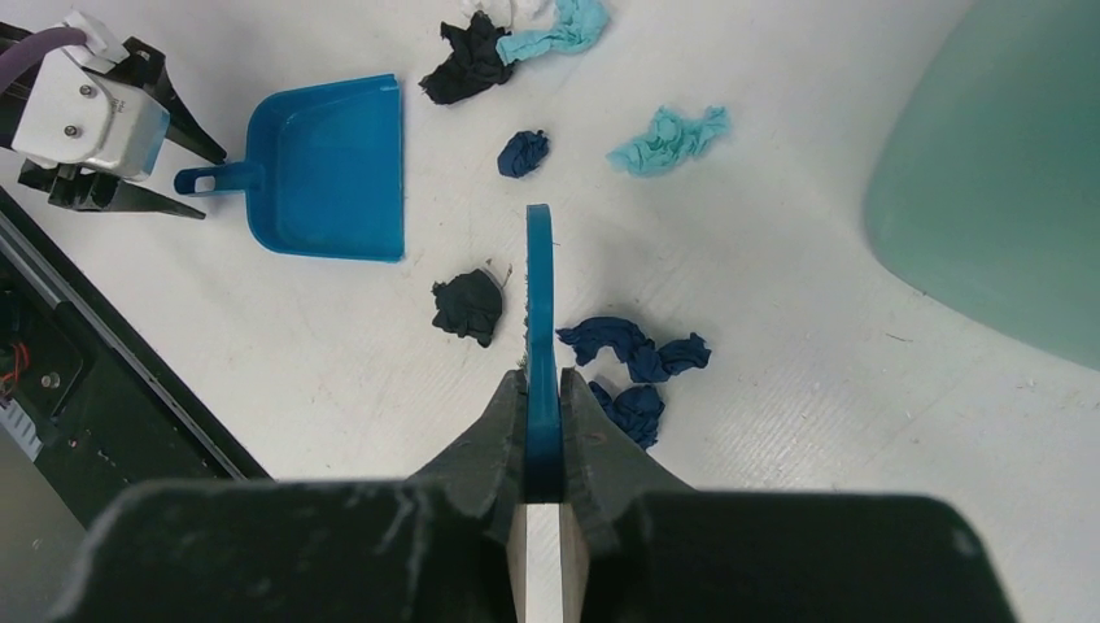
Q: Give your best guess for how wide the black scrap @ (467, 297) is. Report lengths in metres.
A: Something like 0.047 m.
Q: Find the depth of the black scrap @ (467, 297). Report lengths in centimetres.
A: About 34.8 cm from the camera.
